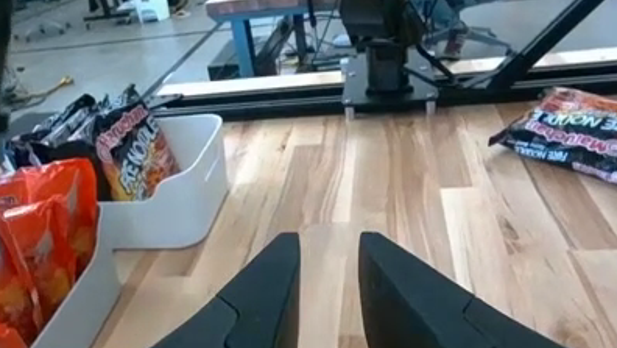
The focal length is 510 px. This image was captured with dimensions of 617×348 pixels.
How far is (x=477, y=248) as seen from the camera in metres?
0.43

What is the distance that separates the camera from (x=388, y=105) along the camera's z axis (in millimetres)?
673

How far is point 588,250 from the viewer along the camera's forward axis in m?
0.41

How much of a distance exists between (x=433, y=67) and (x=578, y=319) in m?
0.44

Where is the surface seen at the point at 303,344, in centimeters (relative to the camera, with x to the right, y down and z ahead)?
(-0.4, 12.1, 36.0)

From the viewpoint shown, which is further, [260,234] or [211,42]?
[211,42]

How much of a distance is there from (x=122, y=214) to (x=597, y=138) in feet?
1.50

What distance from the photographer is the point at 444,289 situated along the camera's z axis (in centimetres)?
7.9

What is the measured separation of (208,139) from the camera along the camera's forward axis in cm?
54.3

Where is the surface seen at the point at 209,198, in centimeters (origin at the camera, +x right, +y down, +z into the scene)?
(-9.8, 2.4, 49.3)

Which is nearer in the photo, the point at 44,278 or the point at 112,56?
the point at 44,278

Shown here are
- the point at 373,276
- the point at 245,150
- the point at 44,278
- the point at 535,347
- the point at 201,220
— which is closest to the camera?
the point at 535,347

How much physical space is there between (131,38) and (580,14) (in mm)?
4867

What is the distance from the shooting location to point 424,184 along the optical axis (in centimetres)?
52.1

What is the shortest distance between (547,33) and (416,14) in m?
0.16

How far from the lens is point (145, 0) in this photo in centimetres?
530.3

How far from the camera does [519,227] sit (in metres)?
0.44

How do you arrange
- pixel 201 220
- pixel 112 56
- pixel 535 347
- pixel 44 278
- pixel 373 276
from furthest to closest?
pixel 112 56 → pixel 201 220 → pixel 44 278 → pixel 373 276 → pixel 535 347

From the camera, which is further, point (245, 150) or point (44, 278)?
point (245, 150)

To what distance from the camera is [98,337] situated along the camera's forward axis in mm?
388

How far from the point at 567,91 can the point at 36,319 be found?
56.1 centimetres

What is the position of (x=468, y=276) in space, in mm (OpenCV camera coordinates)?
(124, 80, 398)

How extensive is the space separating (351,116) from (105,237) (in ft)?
1.26
